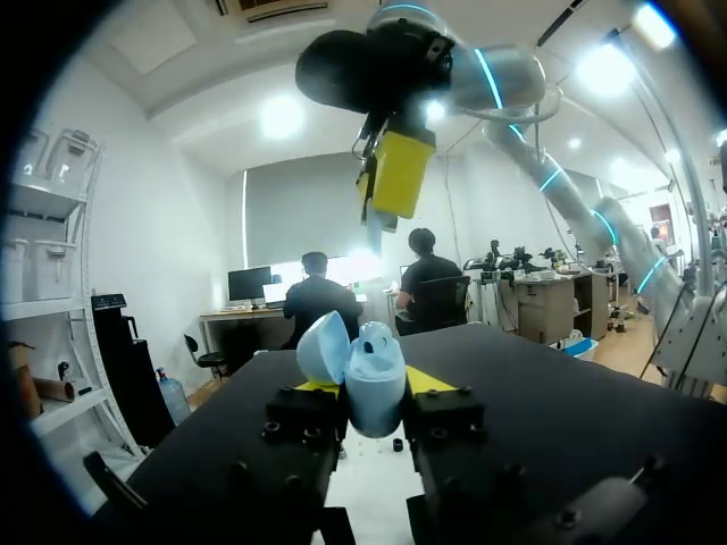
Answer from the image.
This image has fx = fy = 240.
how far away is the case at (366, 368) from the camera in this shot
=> Roughly 9 cm
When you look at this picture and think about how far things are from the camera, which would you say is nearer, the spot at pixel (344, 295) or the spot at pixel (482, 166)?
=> The spot at pixel (344, 295)
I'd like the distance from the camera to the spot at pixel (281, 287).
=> Roughly 222 cm
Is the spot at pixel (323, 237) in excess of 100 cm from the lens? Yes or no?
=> Yes
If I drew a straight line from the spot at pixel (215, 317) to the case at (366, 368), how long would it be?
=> Roughly 233 cm
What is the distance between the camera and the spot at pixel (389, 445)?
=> Roughly 21 cm
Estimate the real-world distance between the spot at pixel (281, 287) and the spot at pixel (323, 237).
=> Roughly 76 cm
